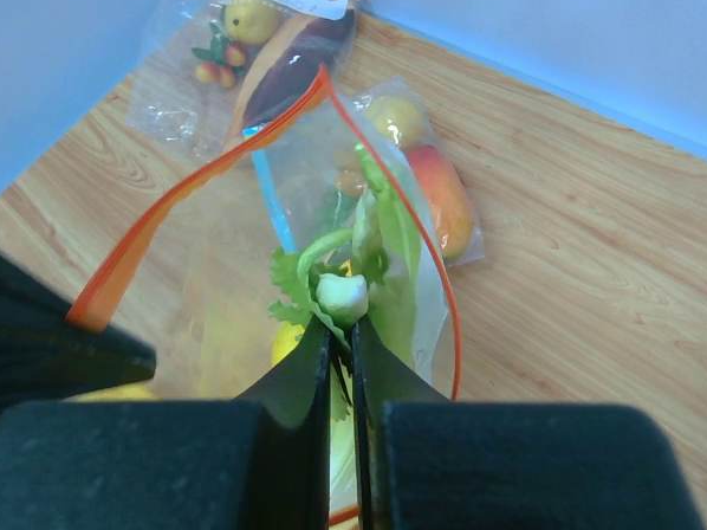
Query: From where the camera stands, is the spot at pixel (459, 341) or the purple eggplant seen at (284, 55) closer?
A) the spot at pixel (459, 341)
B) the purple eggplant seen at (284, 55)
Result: A) the spot at pixel (459, 341)
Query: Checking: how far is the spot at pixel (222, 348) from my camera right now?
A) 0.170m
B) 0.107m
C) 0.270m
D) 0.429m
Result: D) 0.429m
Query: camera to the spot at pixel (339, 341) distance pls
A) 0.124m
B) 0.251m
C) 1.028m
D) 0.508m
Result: A) 0.124m
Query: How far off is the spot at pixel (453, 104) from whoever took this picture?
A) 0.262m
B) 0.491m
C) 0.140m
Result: B) 0.491m
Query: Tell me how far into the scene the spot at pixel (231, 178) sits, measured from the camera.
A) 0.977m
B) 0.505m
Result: B) 0.505m
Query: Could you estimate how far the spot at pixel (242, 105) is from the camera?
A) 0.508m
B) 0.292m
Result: A) 0.508m
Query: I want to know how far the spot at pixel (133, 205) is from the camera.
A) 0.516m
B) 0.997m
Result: A) 0.516m
